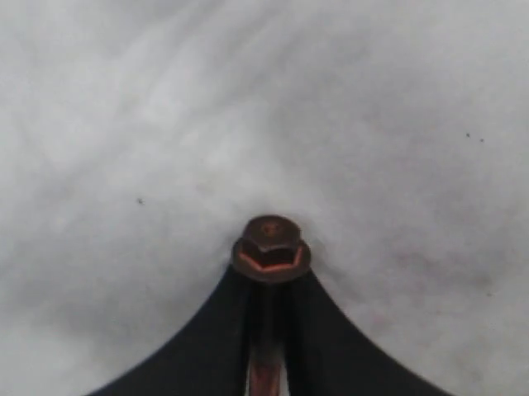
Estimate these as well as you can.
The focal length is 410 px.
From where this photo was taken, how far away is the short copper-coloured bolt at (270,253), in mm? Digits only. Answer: 100
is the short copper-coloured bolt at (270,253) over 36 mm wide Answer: no
